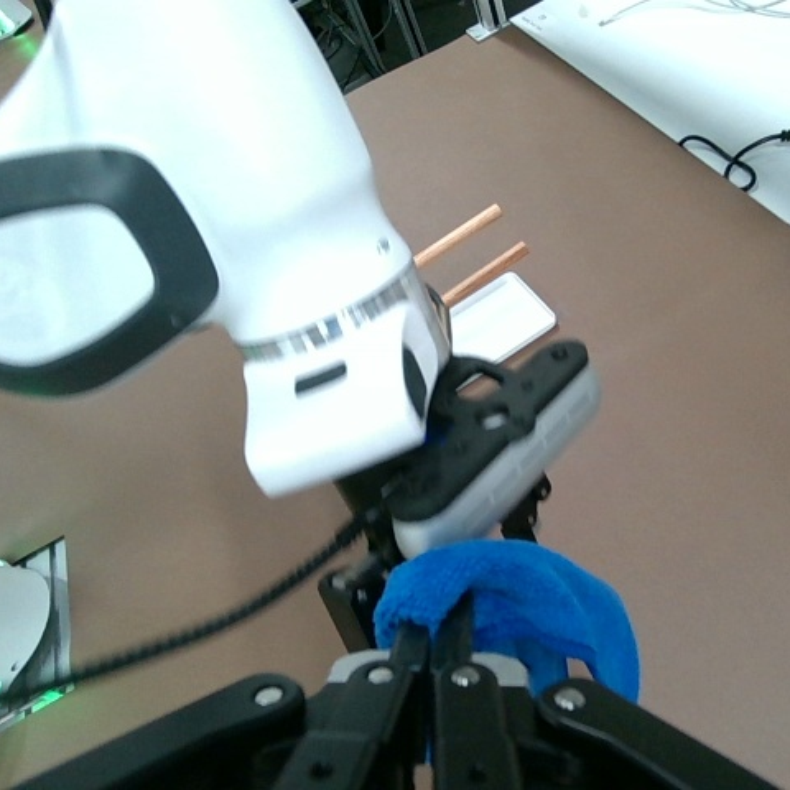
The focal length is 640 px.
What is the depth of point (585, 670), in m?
0.253
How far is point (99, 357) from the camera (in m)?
0.187
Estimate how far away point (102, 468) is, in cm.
80.1
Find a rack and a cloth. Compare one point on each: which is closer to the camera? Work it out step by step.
Rack: at (507, 311), depth ≈ 75.0 cm
Cloth: at (570, 616), depth ≈ 15.5 cm
Compare the depths: 15.5 < 75.0
Closer to the camera: cloth
